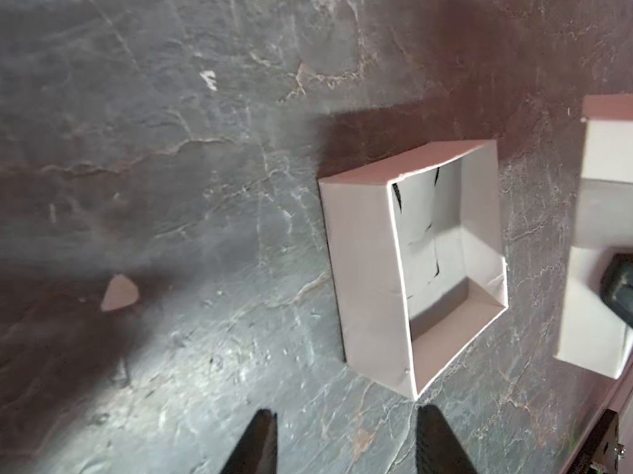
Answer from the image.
The white insert seen at (427, 222): how far in front of the fingers, along the direction the hand points, in metres? Reply in plain English.
Around 0.093 m to go.

What's the sideways correction so the jaws line up with the white insert seen at (427, 222), in metres? Reply in plain English.
0.035 m to the right, more or less.

